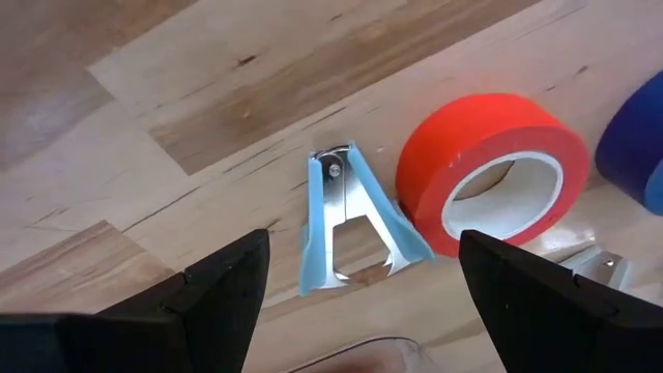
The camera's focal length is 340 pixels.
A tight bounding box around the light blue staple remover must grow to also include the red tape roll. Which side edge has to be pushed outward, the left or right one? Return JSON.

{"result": "right"}

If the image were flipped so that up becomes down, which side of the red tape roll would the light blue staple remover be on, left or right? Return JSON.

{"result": "left"}

